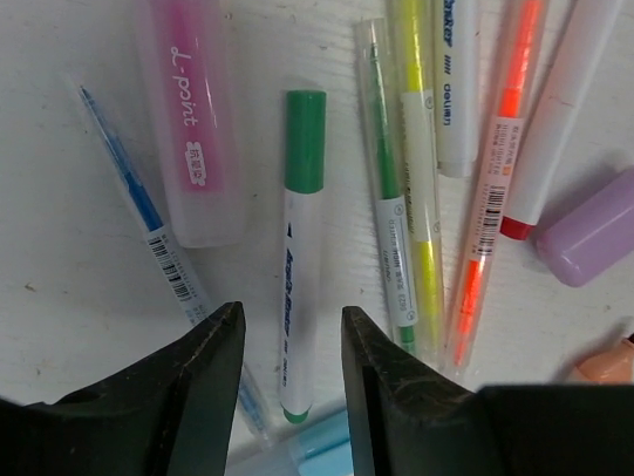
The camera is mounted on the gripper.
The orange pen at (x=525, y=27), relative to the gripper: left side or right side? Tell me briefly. Going by the photo, right.
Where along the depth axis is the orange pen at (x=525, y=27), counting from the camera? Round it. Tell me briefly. Estimated at 5 inches.
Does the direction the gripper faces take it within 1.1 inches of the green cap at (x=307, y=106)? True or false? false
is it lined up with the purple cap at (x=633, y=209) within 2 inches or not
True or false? false
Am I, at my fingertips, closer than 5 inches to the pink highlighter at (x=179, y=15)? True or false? true
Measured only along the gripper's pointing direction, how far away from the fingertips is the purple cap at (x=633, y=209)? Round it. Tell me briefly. 1 inch.
